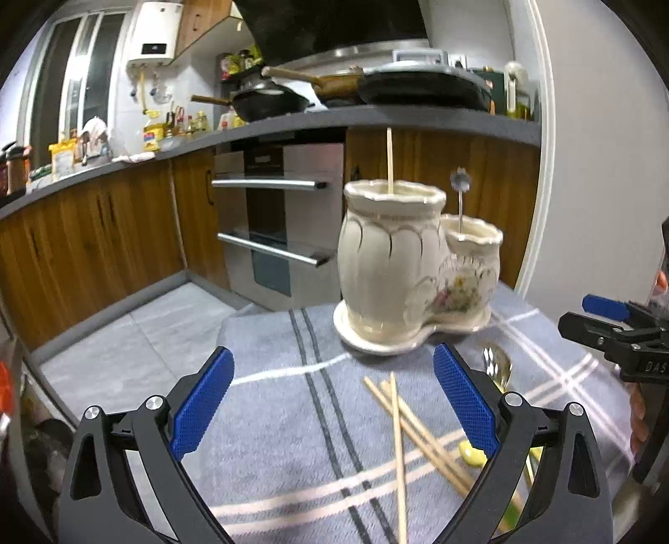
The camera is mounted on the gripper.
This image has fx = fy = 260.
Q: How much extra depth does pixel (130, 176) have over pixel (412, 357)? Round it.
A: ~26 in
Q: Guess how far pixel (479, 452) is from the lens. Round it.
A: ~5 in
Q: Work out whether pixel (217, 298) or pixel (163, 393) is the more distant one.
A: pixel (217, 298)
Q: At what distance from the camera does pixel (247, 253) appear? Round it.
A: ~37 in
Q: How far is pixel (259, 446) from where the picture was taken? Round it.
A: ~6 in
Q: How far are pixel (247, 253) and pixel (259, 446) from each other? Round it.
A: ~34 in
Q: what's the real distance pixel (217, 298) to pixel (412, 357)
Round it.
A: ~48 in
